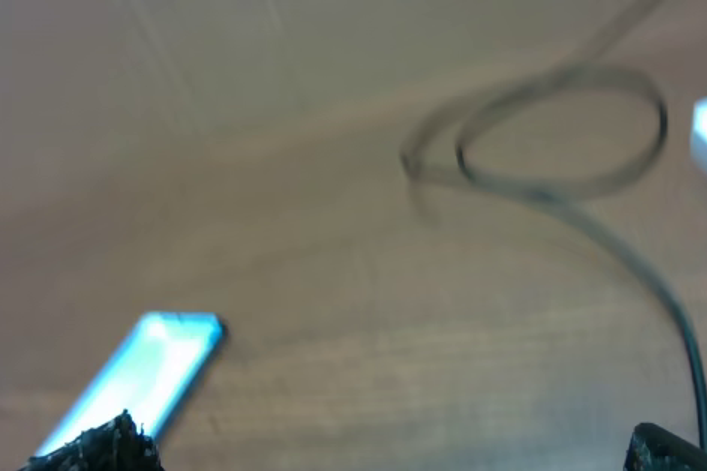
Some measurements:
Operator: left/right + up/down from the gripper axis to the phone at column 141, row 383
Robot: The gripper should go 6.3 inches to the left and 4.8 inches down.
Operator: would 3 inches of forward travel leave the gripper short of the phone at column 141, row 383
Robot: yes
